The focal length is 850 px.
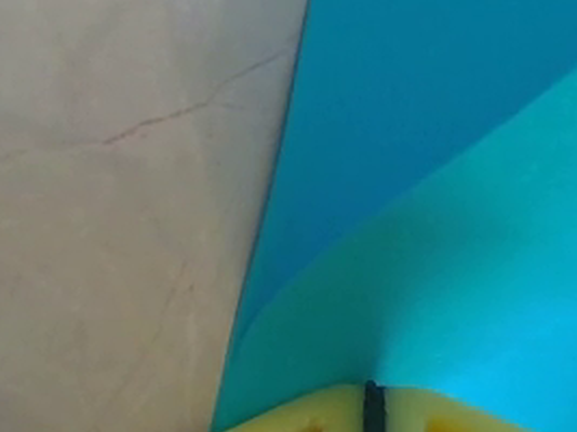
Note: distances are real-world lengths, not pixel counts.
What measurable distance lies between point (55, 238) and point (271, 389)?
0.098 ft

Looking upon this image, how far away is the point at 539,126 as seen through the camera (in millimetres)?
84

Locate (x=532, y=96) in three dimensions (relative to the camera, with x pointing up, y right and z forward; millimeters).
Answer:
(11, 24, 79)

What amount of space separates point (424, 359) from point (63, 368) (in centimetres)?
4.3

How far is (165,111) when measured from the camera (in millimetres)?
67

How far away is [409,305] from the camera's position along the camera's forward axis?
91mm

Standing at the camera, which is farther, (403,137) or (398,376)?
(398,376)

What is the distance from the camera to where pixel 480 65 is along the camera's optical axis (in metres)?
0.076

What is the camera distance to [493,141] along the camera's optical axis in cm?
8.2

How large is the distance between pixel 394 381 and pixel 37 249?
0.046 meters

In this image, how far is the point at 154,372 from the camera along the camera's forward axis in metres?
0.077

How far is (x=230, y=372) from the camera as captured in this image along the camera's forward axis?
0.082m

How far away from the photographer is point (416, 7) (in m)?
0.072

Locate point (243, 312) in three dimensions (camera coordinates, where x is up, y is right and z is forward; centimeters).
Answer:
(-0.9, -0.4, 8.0)

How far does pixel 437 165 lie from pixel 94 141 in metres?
0.032

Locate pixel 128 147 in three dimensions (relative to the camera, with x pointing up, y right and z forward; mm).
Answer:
(5, -12, 66)

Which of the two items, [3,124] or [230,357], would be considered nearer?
[3,124]

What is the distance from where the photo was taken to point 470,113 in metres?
0.077

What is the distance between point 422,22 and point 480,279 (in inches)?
1.33

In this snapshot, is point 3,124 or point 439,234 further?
point 439,234

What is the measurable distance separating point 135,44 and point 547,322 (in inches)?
2.61
